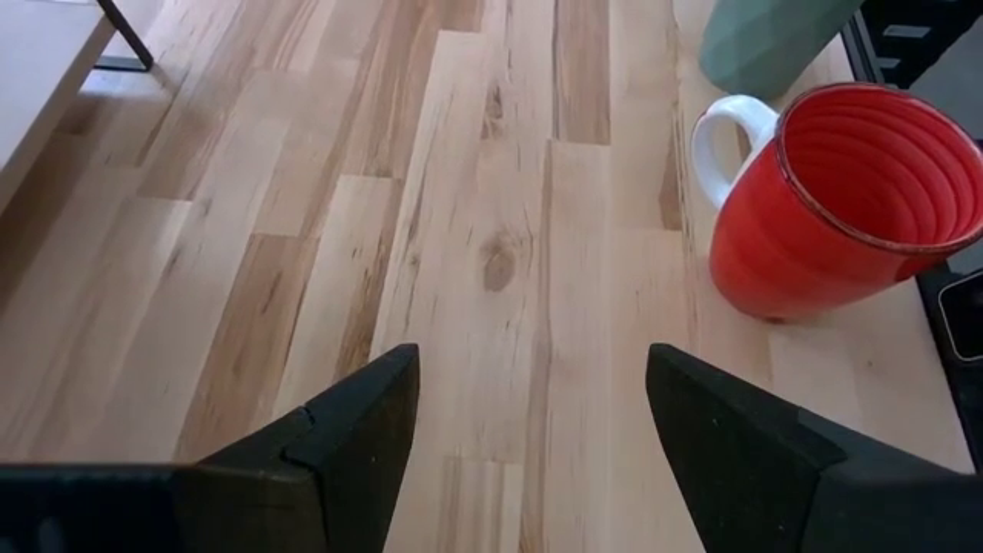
Q1. Would a move to the left bring the gripper in line with the white handle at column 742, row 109?
A: No
B: Yes
A1. A: No

Q2. Would a move to the left bring the gripper in line with the round red ceramic mug?
A: No
B: Yes
A2. A: No

Q3. How far into the scene is the round red ceramic mug, counting from the camera?
A: 15.7 centimetres
B: 25.8 centimetres
A3. B: 25.8 centimetres

Q4. Would the white handle remain out ahead of the end effector after it moves 30 centimetres forward?
A: Yes
B: No
A4. B: No

